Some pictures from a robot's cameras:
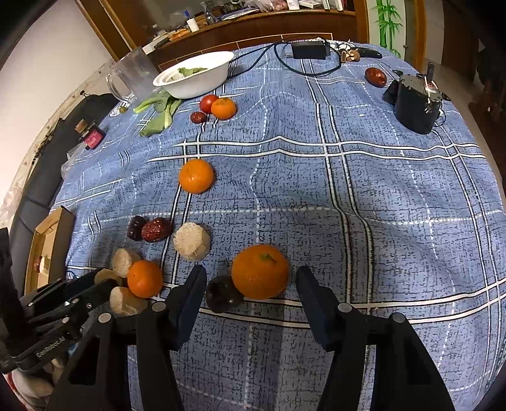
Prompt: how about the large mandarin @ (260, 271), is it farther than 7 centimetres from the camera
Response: Yes

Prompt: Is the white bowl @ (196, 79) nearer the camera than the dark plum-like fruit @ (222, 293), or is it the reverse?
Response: The dark plum-like fruit

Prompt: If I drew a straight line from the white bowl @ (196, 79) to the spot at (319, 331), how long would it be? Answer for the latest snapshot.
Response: About 32.9 centimetres

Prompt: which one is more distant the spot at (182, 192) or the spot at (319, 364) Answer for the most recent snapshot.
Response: The spot at (182, 192)

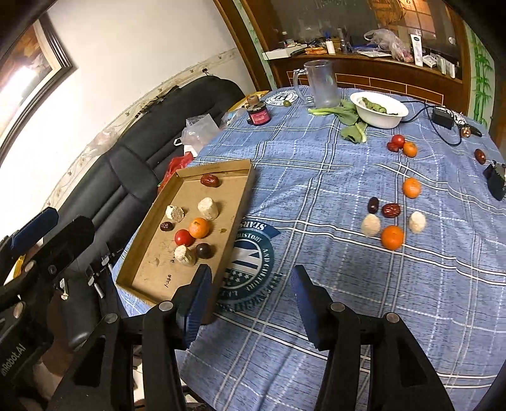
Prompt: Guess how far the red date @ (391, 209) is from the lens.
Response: About 22.6 centimetres

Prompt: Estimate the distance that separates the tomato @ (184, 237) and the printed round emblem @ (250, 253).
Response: About 11.6 centimetres

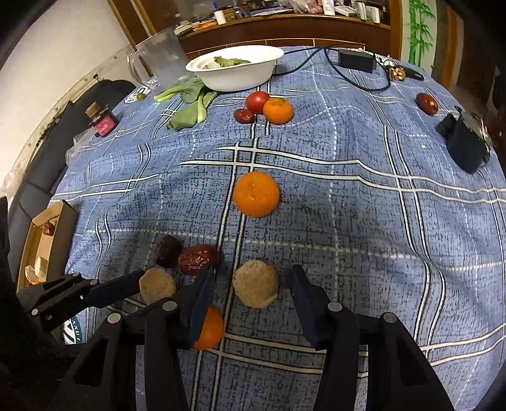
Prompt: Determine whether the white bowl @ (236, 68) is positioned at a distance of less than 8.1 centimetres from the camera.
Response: No

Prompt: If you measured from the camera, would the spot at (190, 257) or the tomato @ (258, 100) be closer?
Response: The spot at (190, 257)

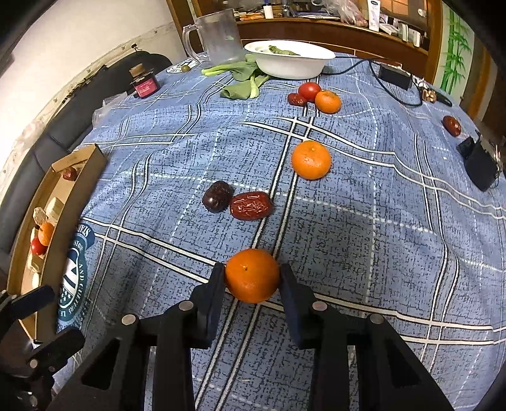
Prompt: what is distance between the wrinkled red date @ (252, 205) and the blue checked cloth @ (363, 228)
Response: About 8.7 centimetres

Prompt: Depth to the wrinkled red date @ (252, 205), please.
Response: About 13.8 centimetres

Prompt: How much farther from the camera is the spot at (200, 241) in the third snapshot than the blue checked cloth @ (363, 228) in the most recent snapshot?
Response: 2.2 centimetres

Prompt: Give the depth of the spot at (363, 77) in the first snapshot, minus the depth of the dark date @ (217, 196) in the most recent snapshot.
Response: 5.9 centimetres

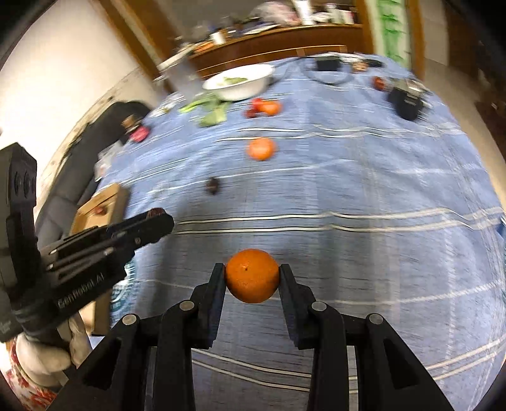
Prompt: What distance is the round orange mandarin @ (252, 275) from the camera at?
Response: About 10.3 centimetres

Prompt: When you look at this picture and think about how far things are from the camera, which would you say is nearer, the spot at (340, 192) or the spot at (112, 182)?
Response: The spot at (340, 192)

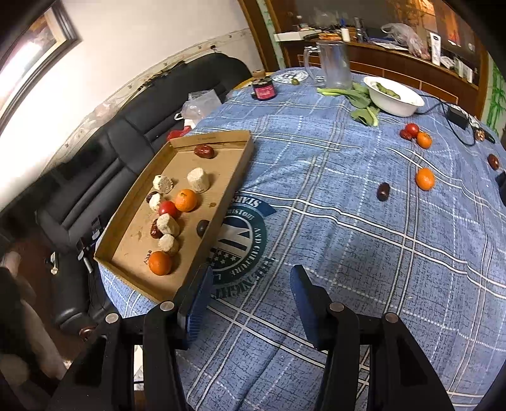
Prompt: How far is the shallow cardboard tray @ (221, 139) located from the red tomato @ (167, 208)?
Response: About 17.0 centimetres

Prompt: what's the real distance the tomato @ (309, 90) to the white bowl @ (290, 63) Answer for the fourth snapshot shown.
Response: About 6.6 centimetres

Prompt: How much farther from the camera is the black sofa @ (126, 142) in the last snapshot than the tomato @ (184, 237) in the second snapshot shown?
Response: 59.0 centimetres

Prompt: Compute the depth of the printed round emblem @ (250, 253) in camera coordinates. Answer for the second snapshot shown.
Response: About 28.8 centimetres

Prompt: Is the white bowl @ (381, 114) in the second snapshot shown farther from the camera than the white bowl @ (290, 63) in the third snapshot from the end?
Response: Yes

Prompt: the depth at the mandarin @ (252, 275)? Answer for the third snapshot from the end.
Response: About 10.3 centimetres

